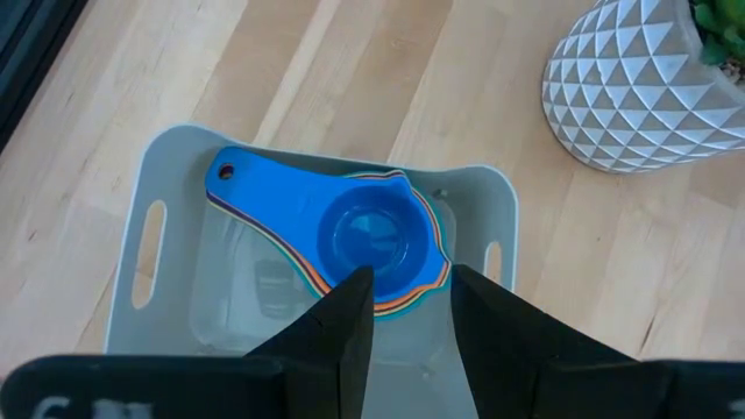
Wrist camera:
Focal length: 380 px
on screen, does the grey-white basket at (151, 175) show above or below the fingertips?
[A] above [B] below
[A]

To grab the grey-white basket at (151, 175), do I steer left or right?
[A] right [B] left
[B]

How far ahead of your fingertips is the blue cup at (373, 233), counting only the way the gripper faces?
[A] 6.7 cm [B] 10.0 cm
[B]

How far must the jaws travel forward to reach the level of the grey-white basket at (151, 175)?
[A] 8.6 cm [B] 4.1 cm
[A]

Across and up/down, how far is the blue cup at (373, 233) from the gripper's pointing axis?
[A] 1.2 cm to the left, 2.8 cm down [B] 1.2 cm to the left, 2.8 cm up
[A]

